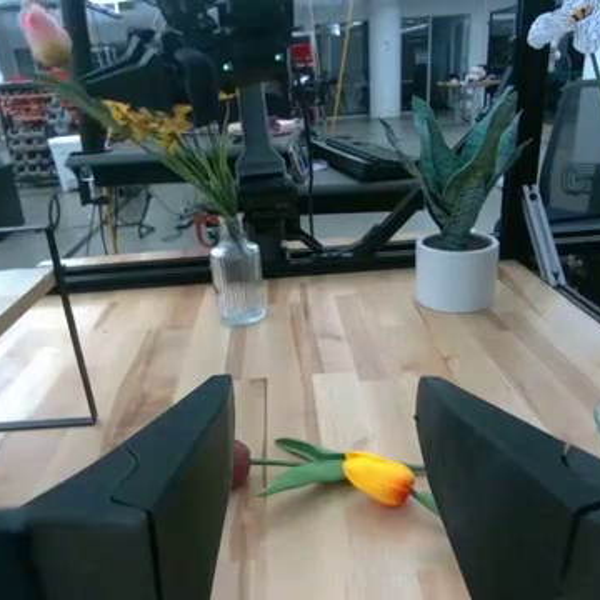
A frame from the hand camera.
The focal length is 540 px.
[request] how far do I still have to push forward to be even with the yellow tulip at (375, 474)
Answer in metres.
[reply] 0.225 metres
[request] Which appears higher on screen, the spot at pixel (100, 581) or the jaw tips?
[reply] the jaw tips
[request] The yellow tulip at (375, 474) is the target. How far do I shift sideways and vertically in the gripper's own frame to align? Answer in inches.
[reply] 2.3 inches to the right; 7.5 inches down
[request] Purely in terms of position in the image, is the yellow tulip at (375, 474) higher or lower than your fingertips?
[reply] lower
